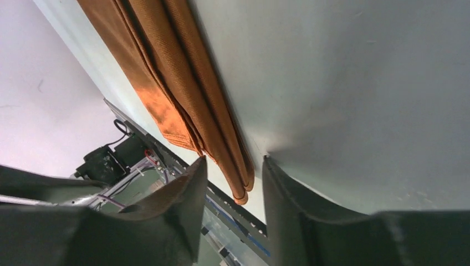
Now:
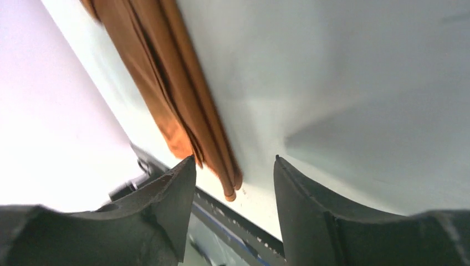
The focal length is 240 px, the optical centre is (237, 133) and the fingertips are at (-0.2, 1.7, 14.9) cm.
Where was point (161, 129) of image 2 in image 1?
[148, 109]
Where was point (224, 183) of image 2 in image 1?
[233, 183]
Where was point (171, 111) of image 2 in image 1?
[159, 86]
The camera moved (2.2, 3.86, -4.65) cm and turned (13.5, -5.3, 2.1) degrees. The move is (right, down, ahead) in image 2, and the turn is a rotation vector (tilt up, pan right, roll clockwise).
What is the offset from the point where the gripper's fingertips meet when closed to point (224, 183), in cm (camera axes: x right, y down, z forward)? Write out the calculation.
In image 1: (233, 183)
Lens distortion: small
Without the rotation = (233, 183) rotated by (-13.5, 5.3, -2.1) degrees = (259, 246)
Disparity in y = 246 − 183 = 63 px
Pixels from centre = 246 − 133 = 113 px
Depth = (focal length × move down − pixels from centre × move ahead) / disparity = (240 × 3.86 − 113 × (-4.65)) / 63 = (926.4 − (-525.45)) / 63 = 1451.85 / 63 = 23.0 cm
Right of the camera = (x − centre x) × depth / focal length = (224 − 237) × 23.0 / 240 = -1.2 cm
Down from the camera = (y − centre y) × depth / focal length = (183 − 133) × 23.0 / 240 = 4.8 cm
Offset = (right, down, depth) − fingertips = (-1.2, 4.8, 23.0) − (-0.2, 1.7, 14.9) = (-1.0, 3.1, 8.1) cm
Is that point where the fingertips would close? no
